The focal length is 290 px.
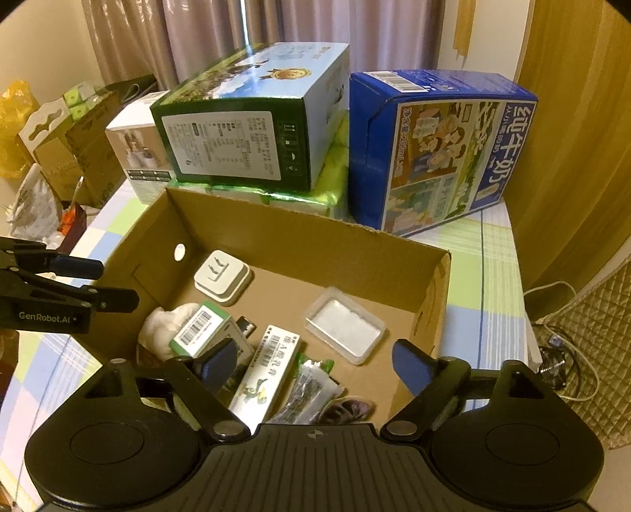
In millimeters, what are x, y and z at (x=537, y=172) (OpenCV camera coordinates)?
(436, -195, 430)

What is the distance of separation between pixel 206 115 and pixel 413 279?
0.292m

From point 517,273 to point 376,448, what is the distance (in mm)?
456

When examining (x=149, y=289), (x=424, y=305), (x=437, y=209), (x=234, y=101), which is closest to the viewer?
(x=234, y=101)

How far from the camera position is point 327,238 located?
0.302 m

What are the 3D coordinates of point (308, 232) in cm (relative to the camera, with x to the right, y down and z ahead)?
(-0.5, -4.1, 30.5)

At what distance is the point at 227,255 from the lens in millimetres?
387

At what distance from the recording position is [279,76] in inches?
11.20

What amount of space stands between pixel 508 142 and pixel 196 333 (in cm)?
47.3

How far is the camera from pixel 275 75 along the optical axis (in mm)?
288

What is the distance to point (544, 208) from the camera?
489 millimetres

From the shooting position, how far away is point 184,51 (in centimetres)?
104.4

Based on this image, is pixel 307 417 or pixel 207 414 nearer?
pixel 207 414

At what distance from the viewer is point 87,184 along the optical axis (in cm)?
89.0

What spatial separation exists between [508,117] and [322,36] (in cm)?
103.8

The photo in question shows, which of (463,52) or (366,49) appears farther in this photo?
(366,49)

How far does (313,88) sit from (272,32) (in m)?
1.078

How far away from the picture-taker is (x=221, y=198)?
30.8cm

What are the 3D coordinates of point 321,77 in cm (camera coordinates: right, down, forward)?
(0.8, -22.0, 28.3)

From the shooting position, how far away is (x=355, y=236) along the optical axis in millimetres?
283

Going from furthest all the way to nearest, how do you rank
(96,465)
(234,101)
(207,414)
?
(234,101) > (207,414) > (96,465)

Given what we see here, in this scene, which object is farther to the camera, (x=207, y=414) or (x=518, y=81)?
(x=518, y=81)

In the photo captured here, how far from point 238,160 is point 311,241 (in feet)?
0.442
